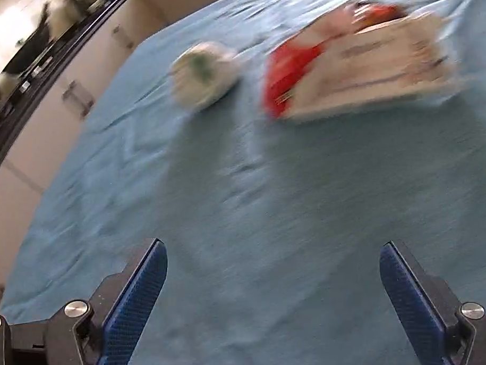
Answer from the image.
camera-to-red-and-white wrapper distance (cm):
20.0
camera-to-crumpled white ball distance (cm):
29.1
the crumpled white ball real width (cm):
7.3
